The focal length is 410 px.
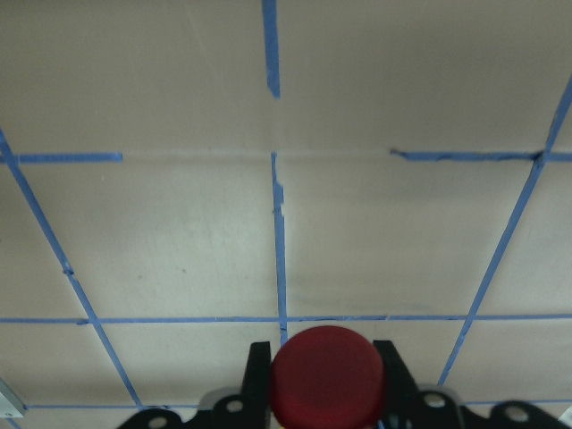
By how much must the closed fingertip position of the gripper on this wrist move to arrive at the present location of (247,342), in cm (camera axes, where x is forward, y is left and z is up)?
(39.9, 6.8, -11.3)

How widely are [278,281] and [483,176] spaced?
0.243 m

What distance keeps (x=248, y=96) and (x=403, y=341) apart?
0.397 m

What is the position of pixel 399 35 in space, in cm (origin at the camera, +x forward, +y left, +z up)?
(30.4, -8.2, 13.3)

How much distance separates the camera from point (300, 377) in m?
0.128

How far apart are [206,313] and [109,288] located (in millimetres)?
117

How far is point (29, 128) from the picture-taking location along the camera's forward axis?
350 millimetres

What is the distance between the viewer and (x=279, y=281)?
1.570ft

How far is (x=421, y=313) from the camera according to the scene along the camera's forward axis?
521 mm

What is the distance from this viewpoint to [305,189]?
1.295ft

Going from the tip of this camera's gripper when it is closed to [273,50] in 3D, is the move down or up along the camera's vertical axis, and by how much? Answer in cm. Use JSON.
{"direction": "up", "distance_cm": 18.2}

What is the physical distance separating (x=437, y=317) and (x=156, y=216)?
0.363 metres

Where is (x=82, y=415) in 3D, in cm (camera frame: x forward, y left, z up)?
(69.4, 34.6, -33.5)

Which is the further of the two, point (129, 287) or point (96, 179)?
point (129, 287)

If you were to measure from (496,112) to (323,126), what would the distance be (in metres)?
0.144

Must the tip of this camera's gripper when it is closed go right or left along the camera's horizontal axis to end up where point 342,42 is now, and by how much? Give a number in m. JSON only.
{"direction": "right", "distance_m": 0.028}

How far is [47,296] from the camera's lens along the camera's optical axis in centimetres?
49.2

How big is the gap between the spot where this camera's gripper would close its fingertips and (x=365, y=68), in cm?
23.9

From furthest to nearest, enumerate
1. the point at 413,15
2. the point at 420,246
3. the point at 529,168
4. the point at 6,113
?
the point at 420,246 → the point at 529,168 → the point at 6,113 → the point at 413,15

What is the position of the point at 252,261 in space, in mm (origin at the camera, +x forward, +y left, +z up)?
(457, 40, -50)

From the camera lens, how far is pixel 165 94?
332 mm

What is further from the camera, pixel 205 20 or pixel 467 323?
pixel 467 323

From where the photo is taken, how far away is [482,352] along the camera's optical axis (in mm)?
580

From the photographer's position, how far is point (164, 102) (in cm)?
33.6

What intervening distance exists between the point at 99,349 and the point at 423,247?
0.447 m

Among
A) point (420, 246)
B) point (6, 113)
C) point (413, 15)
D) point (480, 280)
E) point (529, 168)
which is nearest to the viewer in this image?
point (413, 15)
